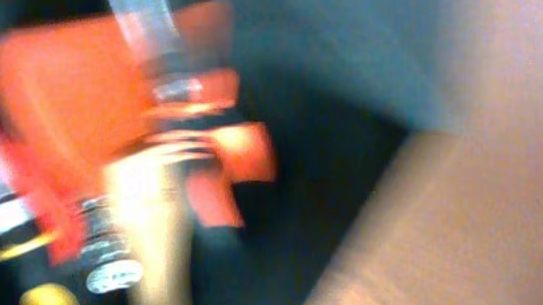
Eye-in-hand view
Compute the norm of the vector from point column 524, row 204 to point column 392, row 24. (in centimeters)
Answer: About 29.6 cm
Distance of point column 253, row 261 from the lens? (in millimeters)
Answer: About 223 mm
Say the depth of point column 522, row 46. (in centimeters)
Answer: About 37.1 cm
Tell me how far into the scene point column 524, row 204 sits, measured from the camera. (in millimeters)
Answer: About 472 mm
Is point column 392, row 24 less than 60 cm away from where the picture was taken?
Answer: Yes
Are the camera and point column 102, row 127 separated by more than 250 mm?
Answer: No
